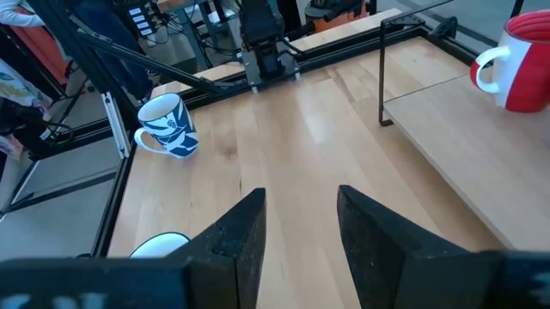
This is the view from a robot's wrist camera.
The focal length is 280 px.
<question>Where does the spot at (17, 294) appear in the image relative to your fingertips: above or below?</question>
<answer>Below.</answer>
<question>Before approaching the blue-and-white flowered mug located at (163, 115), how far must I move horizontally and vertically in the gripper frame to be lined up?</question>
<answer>20.3 centimetres to the left, then 5.1 centimetres down.</answer>
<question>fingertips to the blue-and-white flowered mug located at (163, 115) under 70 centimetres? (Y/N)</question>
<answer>Y.</answer>
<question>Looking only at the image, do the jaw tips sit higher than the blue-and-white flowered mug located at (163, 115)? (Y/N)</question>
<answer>N.</answer>
